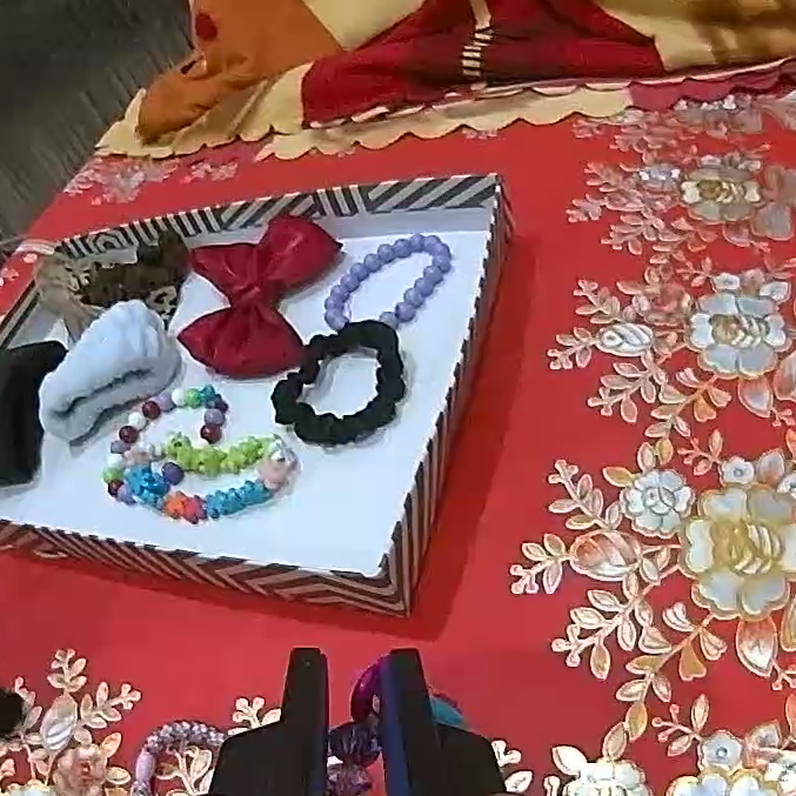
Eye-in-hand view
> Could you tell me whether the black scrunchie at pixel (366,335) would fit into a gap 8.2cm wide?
yes
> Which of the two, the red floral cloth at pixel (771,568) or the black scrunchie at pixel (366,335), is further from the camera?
the black scrunchie
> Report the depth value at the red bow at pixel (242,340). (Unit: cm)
37.3cm
